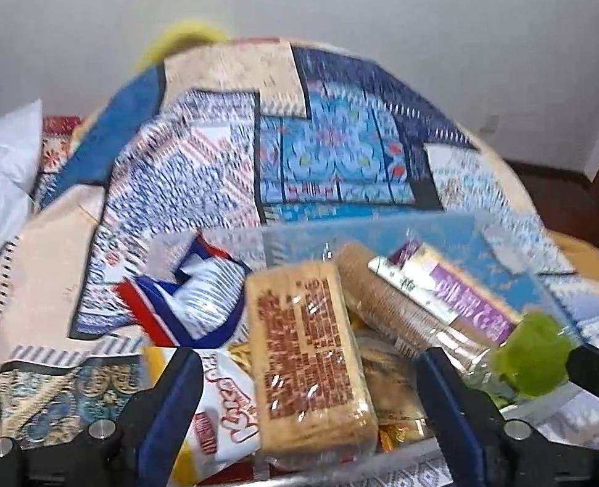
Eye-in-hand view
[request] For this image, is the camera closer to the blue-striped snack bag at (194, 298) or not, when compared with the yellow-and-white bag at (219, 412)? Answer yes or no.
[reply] no
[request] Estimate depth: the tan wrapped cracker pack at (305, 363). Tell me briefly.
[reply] That's 12.3 cm.
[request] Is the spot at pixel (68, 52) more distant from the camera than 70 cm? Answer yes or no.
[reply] yes
